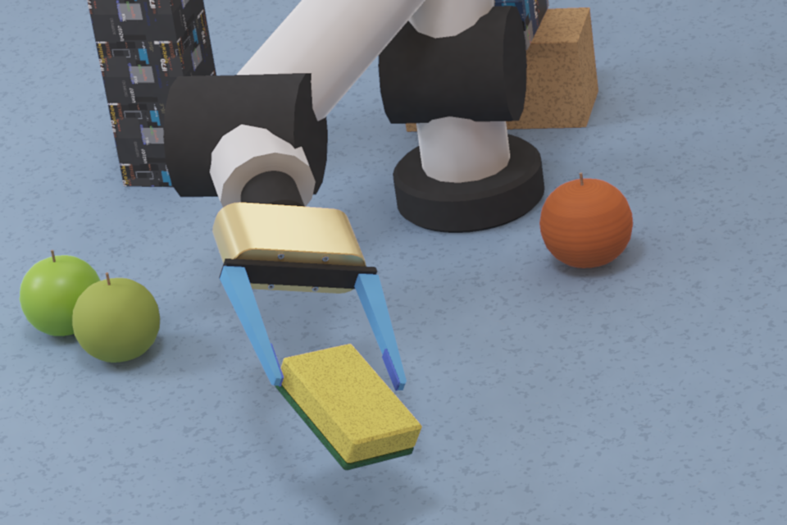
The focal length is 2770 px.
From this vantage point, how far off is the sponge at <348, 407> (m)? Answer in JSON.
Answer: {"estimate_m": 1.9}
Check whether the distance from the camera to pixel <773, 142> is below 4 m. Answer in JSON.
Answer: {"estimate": true}
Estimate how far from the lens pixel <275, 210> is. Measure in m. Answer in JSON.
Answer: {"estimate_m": 2.0}
